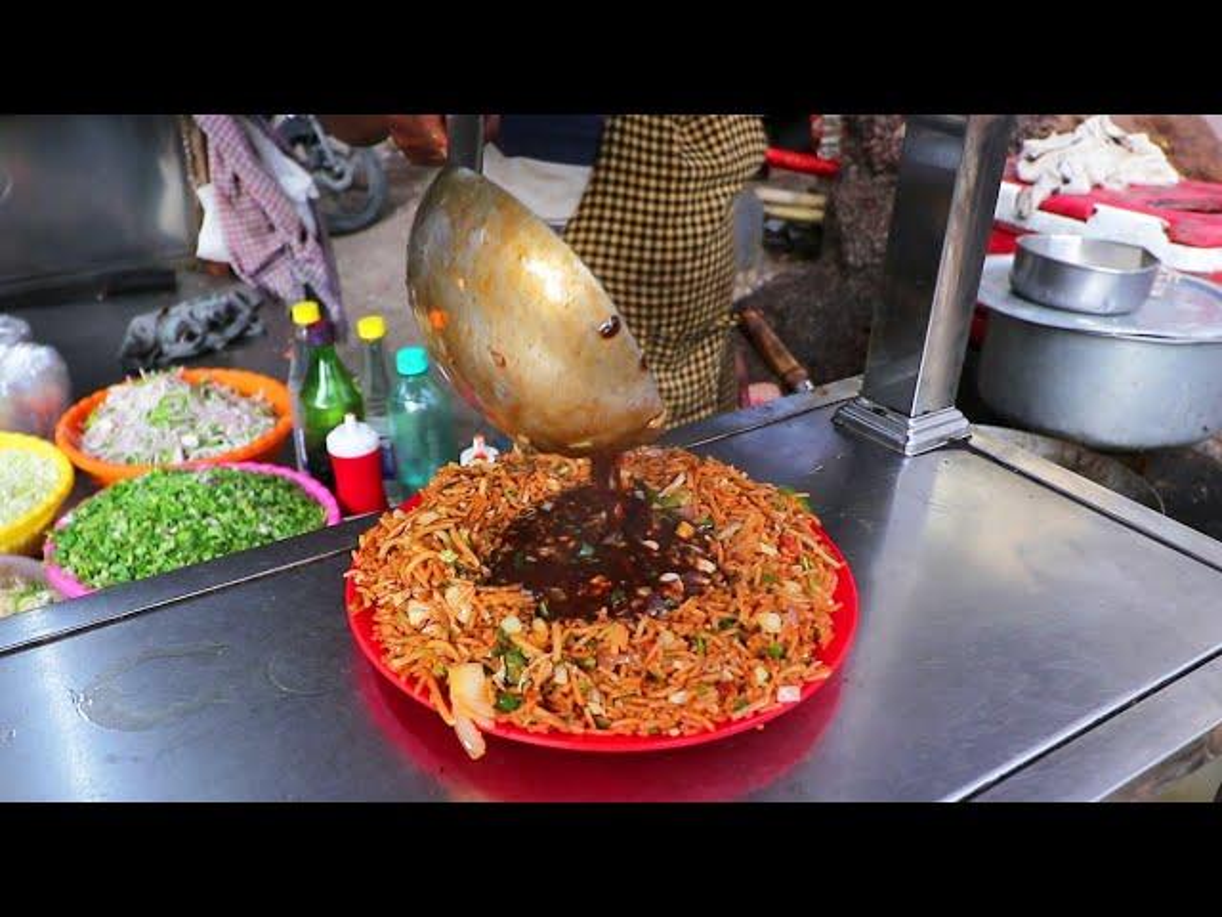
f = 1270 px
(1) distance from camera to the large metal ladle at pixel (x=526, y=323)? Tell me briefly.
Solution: Around 0.87 m.
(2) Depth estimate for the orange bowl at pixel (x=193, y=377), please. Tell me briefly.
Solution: About 1.73 m from the camera.
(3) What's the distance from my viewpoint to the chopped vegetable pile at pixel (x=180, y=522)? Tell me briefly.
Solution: Depth: 1.32 m.
